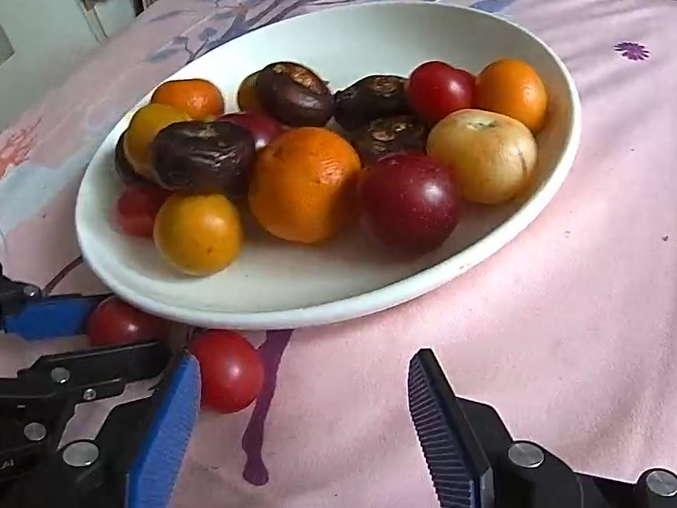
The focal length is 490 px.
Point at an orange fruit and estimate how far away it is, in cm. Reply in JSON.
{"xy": [304, 178], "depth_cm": 17.8}
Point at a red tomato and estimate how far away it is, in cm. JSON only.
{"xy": [230, 364], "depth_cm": 15.6}
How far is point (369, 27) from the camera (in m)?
0.31
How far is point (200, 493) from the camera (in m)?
0.15
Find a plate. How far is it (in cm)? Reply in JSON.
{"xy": [278, 285], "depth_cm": 19.5}
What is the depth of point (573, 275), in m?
0.17
